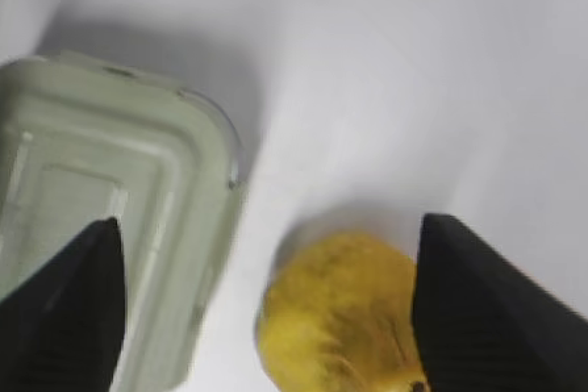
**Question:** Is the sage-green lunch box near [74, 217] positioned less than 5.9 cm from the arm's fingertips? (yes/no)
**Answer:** No.

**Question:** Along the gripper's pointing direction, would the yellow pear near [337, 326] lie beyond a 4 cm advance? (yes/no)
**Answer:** Yes.

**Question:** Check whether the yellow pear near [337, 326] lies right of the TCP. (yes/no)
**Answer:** Yes.

